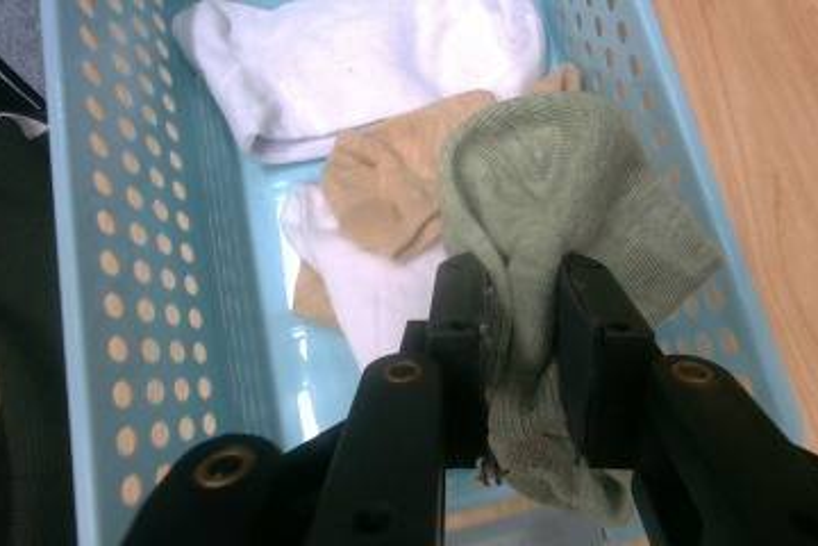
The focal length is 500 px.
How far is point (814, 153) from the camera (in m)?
0.252
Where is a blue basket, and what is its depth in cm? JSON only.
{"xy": [198, 362], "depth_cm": 20.6}
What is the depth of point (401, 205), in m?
0.218
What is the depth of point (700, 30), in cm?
26.7
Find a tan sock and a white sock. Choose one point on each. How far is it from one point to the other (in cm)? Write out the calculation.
Tan sock: pixel (312, 299), depth ≈ 22.3 cm
White sock: pixel (314, 67), depth ≈ 24.6 cm
Difference across the image ≈ 11.5 cm
Depth difference = 24.6 - 22.3 = 2.3 cm
Distance = √(difference across the image² + depth difference²) = √(11.5² + 2.3²) = 11.7 cm
